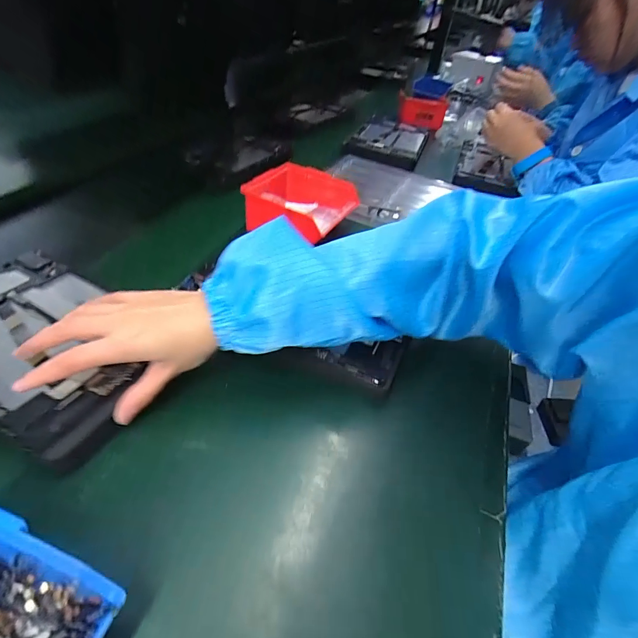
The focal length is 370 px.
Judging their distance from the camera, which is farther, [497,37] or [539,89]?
[497,37]

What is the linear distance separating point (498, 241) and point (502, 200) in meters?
0.069

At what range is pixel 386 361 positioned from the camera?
1.157 ft

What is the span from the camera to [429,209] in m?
0.319

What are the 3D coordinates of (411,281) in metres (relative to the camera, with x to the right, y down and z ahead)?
(0.077, -0.031, 0.310)

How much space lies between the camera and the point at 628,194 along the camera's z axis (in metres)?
0.232

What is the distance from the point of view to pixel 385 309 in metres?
0.306

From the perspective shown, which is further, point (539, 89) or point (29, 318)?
point (539, 89)

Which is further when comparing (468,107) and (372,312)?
(468,107)

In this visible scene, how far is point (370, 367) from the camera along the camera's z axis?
345mm

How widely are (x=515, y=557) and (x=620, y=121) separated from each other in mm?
660

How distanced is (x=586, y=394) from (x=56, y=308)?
0.459m

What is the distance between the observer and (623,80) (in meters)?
0.644

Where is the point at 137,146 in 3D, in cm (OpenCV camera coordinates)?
(-32.4, -30.8, 65.9)

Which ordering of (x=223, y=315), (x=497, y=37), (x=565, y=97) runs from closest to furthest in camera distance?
(x=223, y=315)
(x=565, y=97)
(x=497, y=37)

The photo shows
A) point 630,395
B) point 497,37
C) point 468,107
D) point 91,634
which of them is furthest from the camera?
point 468,107

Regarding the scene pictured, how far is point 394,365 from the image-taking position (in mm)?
350

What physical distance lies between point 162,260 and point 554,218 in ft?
2.083

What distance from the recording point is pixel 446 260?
0.307 meters

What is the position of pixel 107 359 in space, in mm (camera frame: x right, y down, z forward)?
(-156, 29, 272)

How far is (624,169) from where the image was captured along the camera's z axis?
1.771 ft

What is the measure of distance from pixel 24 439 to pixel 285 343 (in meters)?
0.197

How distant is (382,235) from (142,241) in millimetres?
519
